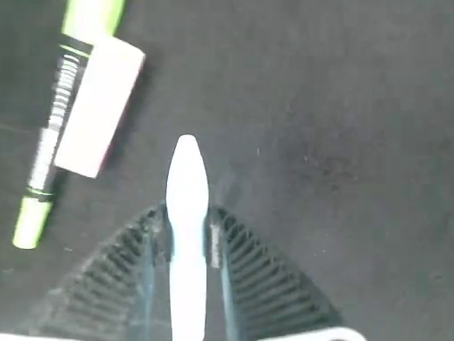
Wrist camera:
Jaw opening for the pink eraser?
2.1 centimeters
So which is further, the pink eraser or the white pen?
The pink eraser
what length is the pink eraser
6.2 centimeters
